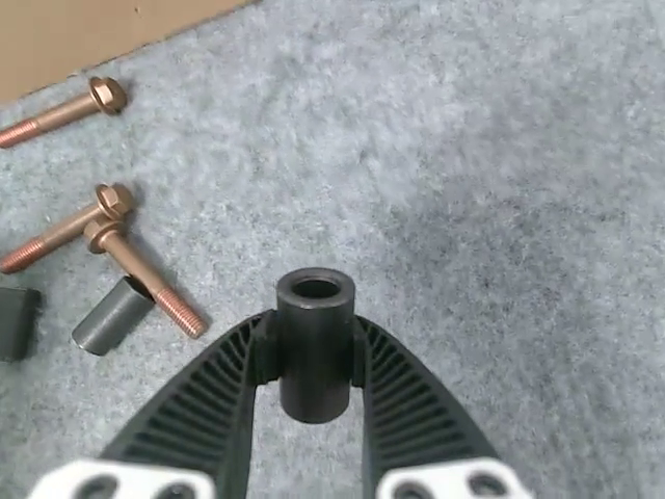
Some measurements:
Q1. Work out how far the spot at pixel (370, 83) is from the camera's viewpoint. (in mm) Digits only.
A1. 235

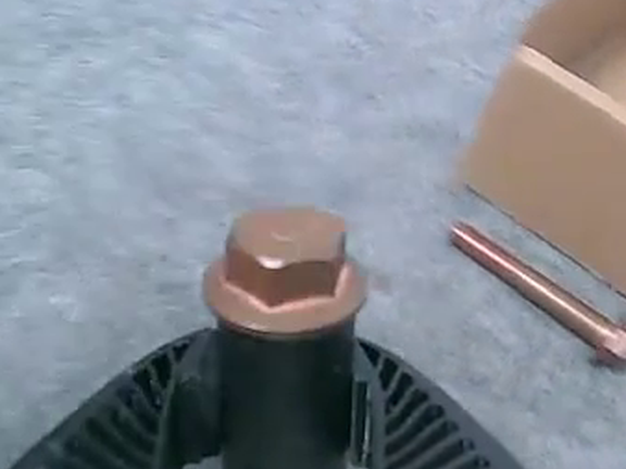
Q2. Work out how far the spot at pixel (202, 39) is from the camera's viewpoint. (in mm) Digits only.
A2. 356

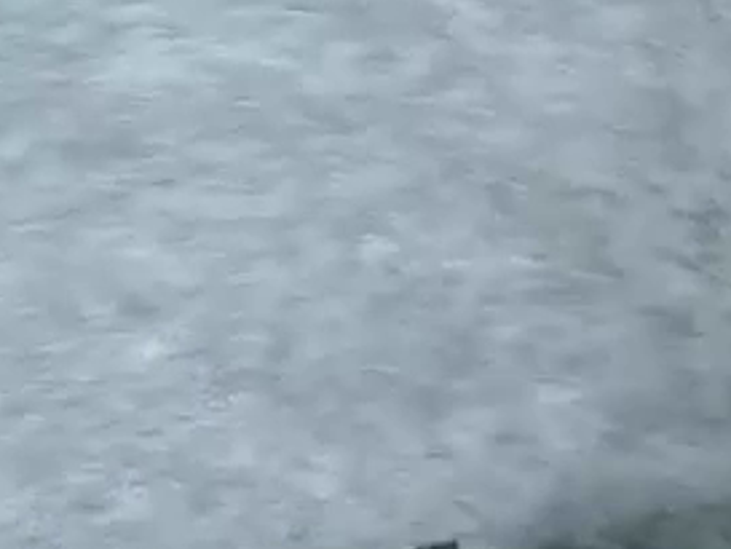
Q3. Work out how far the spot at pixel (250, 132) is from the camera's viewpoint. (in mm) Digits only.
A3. 221

